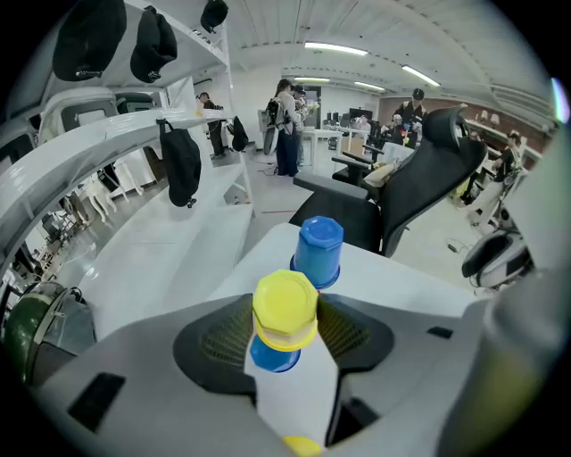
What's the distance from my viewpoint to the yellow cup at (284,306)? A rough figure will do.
around 100 mm
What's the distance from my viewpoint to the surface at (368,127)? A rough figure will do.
around 3180 mm
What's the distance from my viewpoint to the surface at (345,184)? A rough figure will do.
around 396 mm
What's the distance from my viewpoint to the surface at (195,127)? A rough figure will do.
around 990 mm
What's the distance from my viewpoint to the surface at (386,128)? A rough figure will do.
around 3101 mm
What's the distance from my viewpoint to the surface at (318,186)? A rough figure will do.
around 383 mm
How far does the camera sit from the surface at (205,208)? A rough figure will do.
around 544 mm
